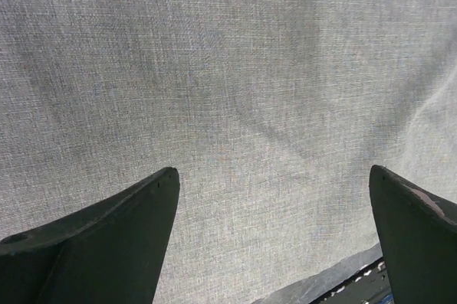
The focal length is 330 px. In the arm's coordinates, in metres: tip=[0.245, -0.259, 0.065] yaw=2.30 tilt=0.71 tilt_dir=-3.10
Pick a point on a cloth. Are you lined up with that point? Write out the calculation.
Cloth: pixel (270, 69)
Spot straight below the gripper: (227, 137)
Gap right in the picture ~ 0.028 m
Gap up in the picture ~ 0.038 m
Picture right, in the arm's axes = (cos(yaw), sin(yaw)) = (cos(2.30), sin(2.30)) = (-0.666, 0.746)
Picture up, in the arm's axes = (-sin(yaw), cos(yaw)) = (-0.746, -0.666)
Move = gap right * picture right + gap up * picture up = 0.028 * (-0.666, 0.746) + 0.038 * (-0.746, -0.666) = (-0.047, -0.004) m
Target = tip + move = (0.245, -0.259) + (-0.047, -0.004) = (0.198, -0.263) m
Distance to move = sqrt((-0.047)**2 + (-0.004)**2) = 0.047 m
Lined up (within 0.02 m)? 0.047 >= 0.02, so no
